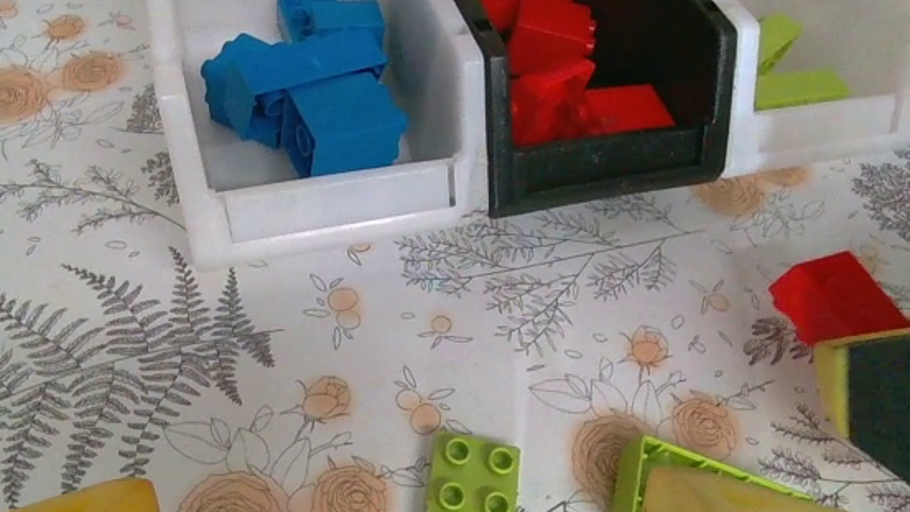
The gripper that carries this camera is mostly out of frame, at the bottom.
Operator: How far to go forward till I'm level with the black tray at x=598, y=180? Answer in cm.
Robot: 20.3
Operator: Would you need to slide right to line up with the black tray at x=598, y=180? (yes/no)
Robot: Yes
